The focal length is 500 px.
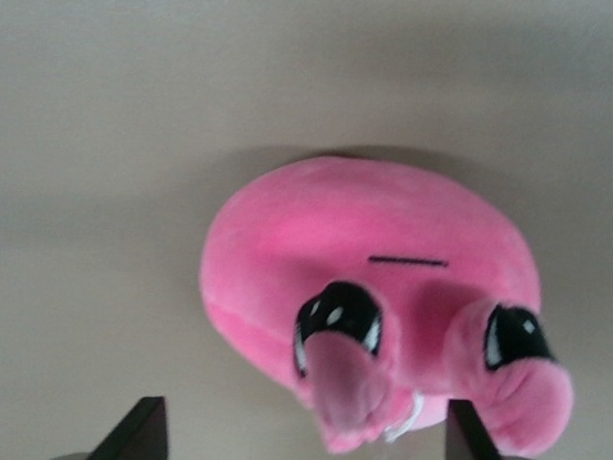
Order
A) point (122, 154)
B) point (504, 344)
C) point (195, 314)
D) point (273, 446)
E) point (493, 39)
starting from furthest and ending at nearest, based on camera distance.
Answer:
point (273, 446) > point (195, 314) > point (122, 154) > point (493, 39) > point (504, 344)

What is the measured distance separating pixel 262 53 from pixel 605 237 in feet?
0.882

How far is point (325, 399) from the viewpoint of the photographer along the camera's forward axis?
167mm

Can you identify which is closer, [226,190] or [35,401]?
[226,190]

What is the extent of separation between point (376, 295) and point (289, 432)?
28.5 centimetres

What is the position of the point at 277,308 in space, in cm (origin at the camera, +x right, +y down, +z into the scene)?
(-1.3, 3.6, 23.0)

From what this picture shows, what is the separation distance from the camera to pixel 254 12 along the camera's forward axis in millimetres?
292

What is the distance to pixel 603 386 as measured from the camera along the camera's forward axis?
0.399 meters

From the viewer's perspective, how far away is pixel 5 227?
1.160 feet

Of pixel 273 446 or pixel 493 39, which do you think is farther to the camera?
pixel 273 446

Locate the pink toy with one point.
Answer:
[372, 288]

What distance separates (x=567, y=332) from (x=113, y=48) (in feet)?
1.243

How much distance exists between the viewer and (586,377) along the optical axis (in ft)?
1.297

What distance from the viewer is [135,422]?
0.136 m

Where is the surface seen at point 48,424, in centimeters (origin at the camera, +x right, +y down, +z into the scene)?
(-21.9, 16.6, 43.0)

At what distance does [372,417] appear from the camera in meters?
0.166

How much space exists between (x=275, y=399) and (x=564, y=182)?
10.99 inches

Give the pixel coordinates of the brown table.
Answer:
(53,122)

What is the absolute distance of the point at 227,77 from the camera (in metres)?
0.307
